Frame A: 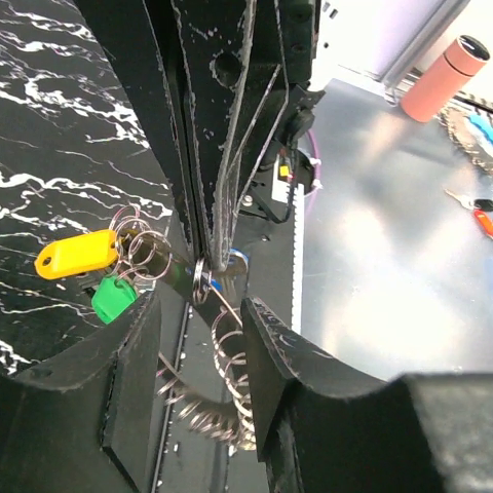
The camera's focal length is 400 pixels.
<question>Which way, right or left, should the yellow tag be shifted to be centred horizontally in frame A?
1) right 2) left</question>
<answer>1) right</answer>
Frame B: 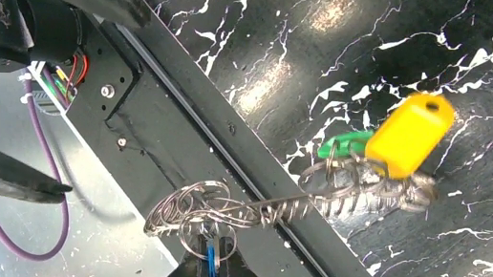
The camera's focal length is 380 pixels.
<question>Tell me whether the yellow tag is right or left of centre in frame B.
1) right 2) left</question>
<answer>1) right</answer>
